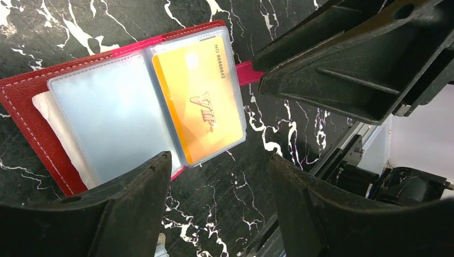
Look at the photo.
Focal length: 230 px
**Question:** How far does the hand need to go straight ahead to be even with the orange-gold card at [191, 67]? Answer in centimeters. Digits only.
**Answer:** 5.4

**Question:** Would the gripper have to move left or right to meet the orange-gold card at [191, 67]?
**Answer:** left

